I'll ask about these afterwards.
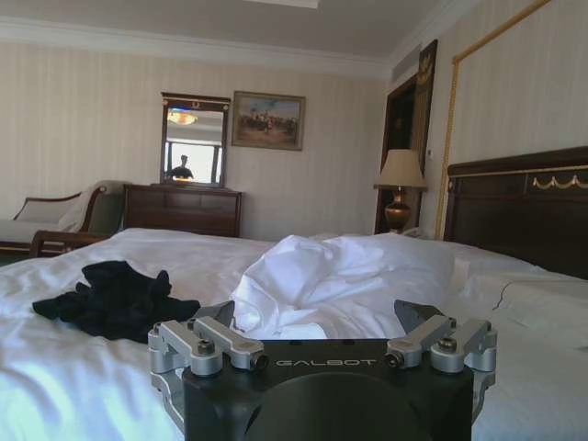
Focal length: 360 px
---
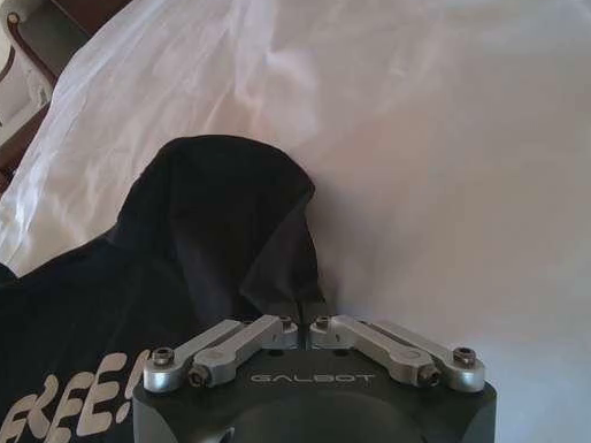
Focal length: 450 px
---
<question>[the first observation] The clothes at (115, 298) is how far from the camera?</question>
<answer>About 0.82 m</answer>
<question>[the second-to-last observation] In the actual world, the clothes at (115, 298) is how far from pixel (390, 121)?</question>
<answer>About 3.78 m</answer>
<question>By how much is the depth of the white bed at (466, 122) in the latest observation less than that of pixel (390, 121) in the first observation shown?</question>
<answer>3.76 m</answer>
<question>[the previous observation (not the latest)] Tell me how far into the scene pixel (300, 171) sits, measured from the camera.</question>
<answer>About 4.16 m</answer>
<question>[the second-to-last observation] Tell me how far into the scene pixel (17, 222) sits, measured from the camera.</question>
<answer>About 3.57 m</answer>
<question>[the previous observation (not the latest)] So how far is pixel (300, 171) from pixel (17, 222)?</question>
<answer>About 2.94 m</answer>
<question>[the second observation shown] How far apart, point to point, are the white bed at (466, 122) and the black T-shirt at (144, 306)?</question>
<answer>About 0.26 m</answer>
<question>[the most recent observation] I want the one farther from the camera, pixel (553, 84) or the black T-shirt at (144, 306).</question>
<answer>The black T-shirt at (144, 306)</answer>
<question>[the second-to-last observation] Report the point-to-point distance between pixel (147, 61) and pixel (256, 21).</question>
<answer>About 1.34 m</answer>
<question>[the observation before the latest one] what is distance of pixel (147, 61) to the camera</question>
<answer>About 3.90 m</answer>
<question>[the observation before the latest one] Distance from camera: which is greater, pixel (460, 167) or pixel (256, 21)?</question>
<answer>Pixel (256, 21)</answer>
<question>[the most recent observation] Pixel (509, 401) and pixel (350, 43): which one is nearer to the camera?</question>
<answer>Pixel (509, 401)</answer>
